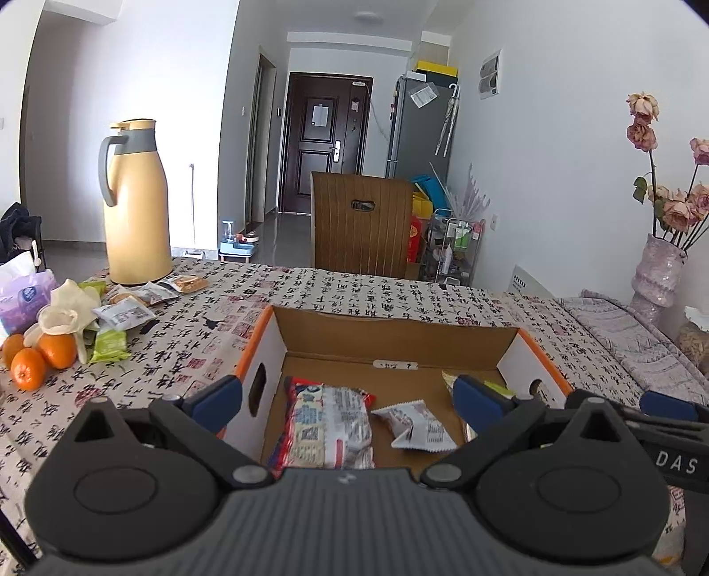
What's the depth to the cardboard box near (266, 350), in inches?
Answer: 13.2
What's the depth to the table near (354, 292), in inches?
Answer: 24.2
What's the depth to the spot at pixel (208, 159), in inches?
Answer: 93.3
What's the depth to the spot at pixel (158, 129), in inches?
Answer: 87.4
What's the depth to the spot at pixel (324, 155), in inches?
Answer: 172.3
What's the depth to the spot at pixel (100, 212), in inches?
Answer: 98.7
